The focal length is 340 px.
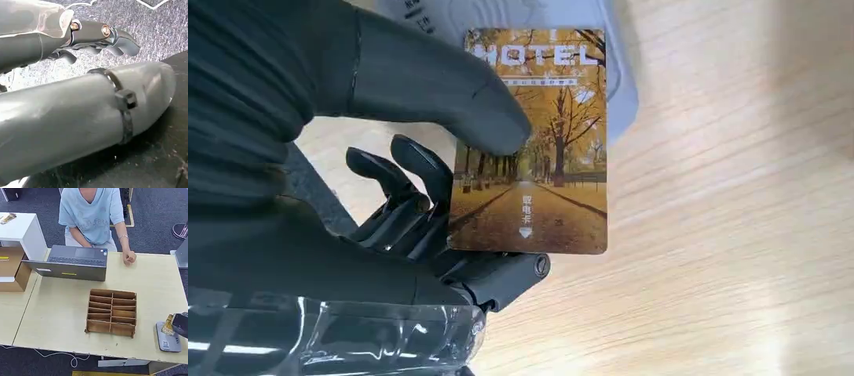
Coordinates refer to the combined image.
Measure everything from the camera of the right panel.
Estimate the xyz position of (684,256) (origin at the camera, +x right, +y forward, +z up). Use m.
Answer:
(0.108, 0.225, -0.043)

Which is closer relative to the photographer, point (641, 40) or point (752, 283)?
point (641, 40)

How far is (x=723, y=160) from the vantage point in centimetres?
19.4

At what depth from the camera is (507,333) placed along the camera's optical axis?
257 mm

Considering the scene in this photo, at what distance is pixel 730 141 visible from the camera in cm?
18.9

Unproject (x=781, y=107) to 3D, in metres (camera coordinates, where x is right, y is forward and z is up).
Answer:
(0.140, 0.181, 0.045)

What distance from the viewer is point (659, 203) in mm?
207

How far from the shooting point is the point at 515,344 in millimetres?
263

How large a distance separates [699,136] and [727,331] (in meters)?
0.164

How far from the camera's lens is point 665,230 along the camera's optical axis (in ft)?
0.707

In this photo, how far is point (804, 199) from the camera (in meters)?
0.206

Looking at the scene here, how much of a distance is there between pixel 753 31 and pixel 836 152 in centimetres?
9.1

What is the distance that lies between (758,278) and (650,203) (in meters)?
0.104

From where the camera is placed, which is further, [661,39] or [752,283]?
[752,283]

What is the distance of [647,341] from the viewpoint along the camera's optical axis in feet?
0.858

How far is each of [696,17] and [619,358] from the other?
0.245 meters
